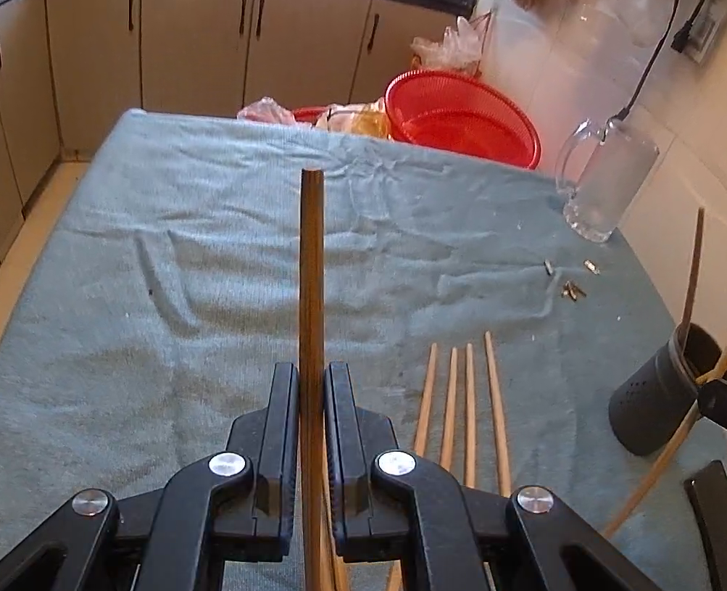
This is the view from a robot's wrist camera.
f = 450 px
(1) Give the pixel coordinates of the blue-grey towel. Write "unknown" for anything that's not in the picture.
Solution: (207, 286)
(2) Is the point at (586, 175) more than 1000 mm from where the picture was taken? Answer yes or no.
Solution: No.
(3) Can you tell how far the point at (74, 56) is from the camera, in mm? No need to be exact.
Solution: 1114 mm.
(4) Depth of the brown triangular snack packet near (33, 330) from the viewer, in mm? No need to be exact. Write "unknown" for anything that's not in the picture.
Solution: unknown
